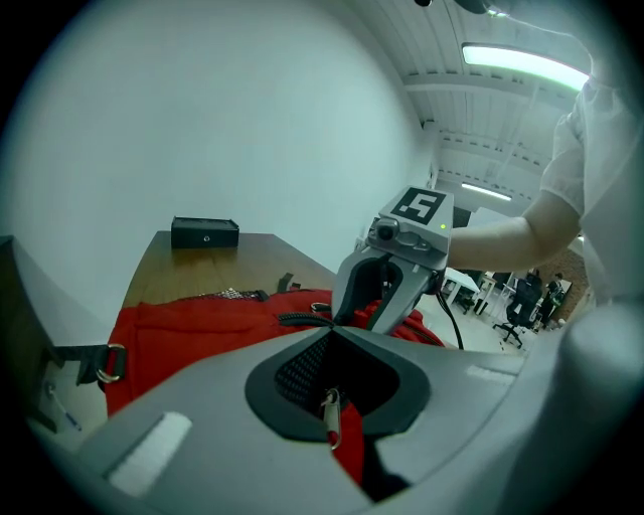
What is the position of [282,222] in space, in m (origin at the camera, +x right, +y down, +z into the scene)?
(-0.252, -0.200, 0.880)

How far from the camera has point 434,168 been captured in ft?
6.84

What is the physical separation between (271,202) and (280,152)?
0.27m

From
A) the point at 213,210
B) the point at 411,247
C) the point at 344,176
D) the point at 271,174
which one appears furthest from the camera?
the point at 344,176

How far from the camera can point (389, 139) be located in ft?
4.21

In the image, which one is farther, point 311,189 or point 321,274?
point 311,189

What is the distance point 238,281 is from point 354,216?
1.21 m

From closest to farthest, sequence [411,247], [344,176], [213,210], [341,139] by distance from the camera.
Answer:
1. [411,247]
2. [213,210]
3. [341,139]
4. [344,176]

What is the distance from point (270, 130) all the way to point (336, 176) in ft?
1.82

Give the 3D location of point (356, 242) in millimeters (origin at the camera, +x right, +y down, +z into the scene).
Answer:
(341, -140, 1576)

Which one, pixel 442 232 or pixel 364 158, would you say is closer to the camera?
pixel 442 232

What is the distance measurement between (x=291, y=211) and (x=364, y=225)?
919mm

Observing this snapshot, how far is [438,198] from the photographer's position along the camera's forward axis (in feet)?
0.50

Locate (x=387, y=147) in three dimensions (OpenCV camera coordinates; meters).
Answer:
(0.656, -1.127, 1.307)

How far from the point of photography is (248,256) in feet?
1.65

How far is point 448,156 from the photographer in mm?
2426

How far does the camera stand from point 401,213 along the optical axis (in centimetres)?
16.9

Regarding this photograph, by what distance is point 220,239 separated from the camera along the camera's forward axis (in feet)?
1.62

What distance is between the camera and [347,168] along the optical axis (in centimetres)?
106.1

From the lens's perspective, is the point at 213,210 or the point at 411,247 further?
the point at 213,210

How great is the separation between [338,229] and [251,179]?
80.1cm

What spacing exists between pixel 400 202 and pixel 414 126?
2491 millimetres

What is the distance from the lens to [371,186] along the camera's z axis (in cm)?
137.6
